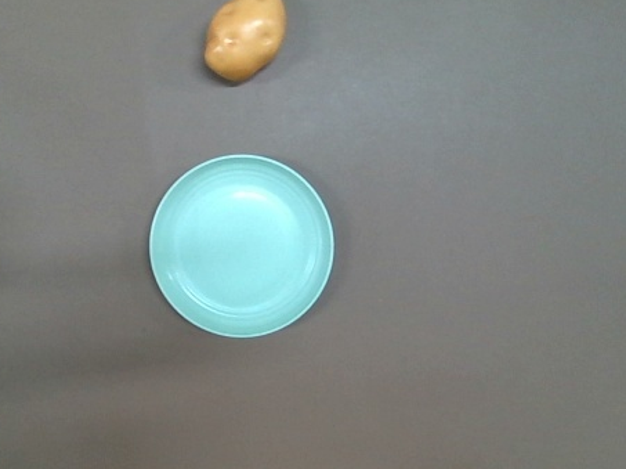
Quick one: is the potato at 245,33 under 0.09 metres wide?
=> yes
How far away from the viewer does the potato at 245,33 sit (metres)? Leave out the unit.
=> 0.499
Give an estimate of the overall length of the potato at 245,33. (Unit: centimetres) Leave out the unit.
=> 9.3
